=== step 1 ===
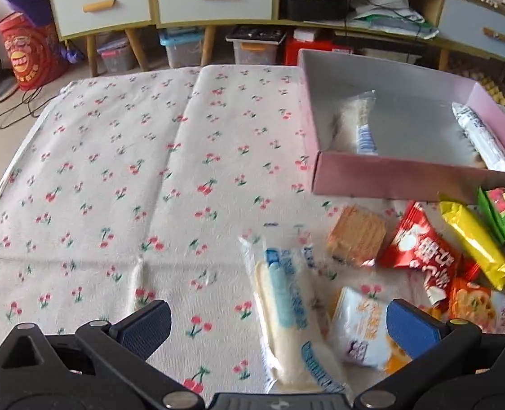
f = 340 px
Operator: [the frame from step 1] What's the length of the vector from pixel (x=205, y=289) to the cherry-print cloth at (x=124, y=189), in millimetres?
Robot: 125 mm
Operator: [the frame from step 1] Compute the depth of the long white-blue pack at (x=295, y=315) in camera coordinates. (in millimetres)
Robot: 183 mm
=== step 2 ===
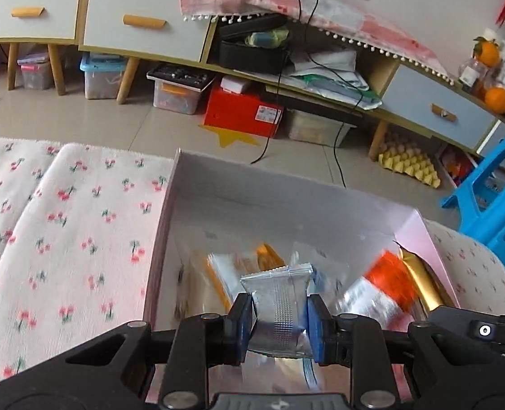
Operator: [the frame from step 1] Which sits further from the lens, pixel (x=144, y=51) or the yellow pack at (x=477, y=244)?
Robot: pixel (x=144, y=51)
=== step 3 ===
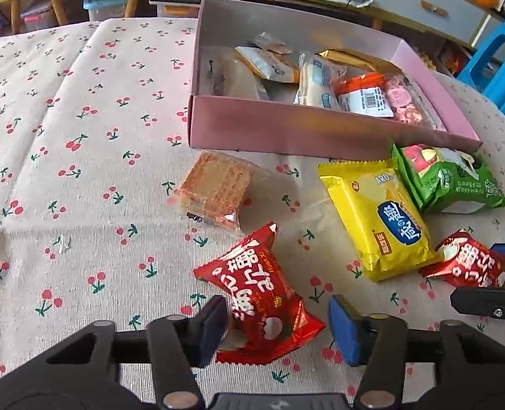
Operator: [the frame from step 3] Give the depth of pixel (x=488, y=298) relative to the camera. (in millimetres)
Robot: 152 mm
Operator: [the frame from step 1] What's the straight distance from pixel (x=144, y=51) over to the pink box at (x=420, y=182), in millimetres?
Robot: 1155 mm
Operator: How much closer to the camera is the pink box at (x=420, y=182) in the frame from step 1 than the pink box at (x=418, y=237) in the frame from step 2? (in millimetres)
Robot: 63 mm
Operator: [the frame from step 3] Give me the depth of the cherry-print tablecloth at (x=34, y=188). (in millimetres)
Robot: 192 mm
